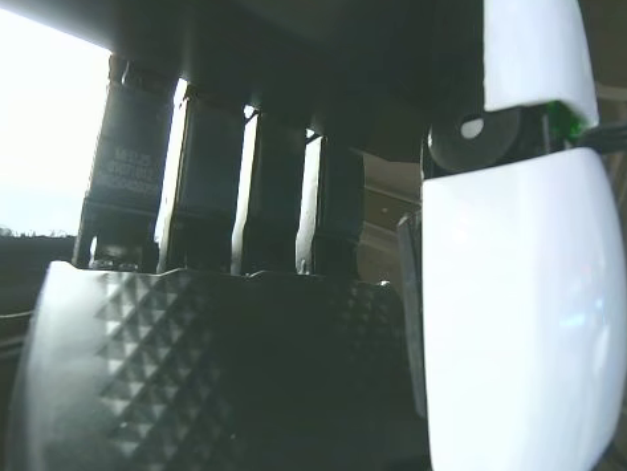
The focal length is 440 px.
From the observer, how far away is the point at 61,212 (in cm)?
43.3

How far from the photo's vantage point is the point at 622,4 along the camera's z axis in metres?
1.765

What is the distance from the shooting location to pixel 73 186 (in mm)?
423

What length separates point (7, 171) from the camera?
0.384 m

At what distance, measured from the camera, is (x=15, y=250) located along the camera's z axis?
441mm

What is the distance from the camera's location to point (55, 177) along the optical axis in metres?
0.409

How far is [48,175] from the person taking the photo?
405 millimetres
